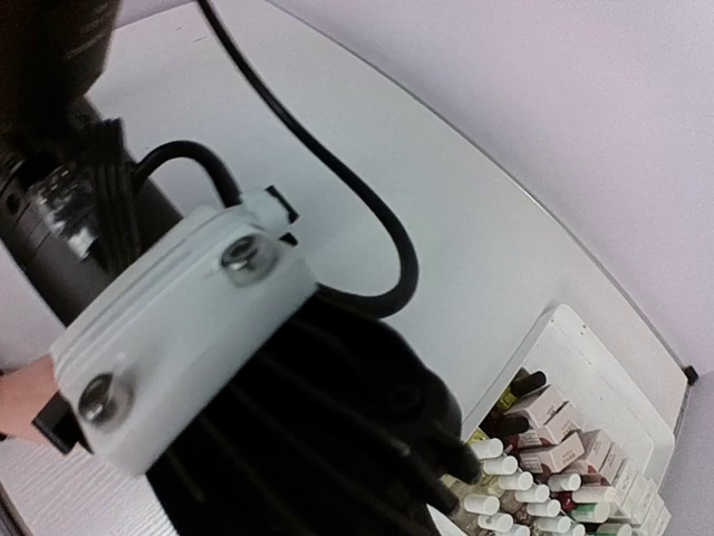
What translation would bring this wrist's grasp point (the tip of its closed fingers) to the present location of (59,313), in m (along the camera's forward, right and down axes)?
(0.002, -0.089, -0.038)

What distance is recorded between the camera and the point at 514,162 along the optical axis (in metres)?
0.525

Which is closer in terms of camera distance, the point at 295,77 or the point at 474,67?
the point at 474,67

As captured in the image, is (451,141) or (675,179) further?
(451,141)

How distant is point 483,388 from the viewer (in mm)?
359

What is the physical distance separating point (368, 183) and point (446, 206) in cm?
10.0

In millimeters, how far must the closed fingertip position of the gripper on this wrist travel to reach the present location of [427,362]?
280

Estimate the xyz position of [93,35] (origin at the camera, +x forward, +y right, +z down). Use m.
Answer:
(0.061, -0.057, -0.052)

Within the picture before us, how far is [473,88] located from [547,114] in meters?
0.117

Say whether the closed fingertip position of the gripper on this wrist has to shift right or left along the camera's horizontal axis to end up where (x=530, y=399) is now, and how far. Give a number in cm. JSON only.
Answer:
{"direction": "right", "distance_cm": 16.0}

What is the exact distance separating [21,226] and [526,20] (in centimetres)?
52.7

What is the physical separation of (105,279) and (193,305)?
0.063 m

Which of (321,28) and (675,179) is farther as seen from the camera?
(321,28)

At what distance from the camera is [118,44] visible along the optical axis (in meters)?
0.492

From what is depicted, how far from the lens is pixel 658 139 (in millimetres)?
341

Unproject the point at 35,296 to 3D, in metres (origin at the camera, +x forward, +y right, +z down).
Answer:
(0.297, -0.317, 0.028)

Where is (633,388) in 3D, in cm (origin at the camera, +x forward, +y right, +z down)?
(36.1, 34.4, 14.4)

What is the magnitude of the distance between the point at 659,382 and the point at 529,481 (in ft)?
1.121

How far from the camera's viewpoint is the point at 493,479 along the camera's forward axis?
10.94 inches

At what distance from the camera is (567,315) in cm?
38.9

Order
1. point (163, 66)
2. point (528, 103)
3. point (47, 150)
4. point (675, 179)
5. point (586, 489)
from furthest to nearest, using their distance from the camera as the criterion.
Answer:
point (163, 66)
point (528, 103)
point (675, 179)
point (586, 489)
point (47, 150)

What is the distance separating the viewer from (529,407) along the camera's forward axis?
0.935 feet

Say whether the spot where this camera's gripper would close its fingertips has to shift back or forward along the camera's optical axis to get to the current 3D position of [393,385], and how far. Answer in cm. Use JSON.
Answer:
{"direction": "back", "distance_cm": 5.1}

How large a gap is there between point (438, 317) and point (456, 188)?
185 mm

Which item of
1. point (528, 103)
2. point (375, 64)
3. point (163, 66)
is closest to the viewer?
point (528, 103)

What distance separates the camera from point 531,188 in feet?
1.734

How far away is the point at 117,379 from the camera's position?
0.125 feet
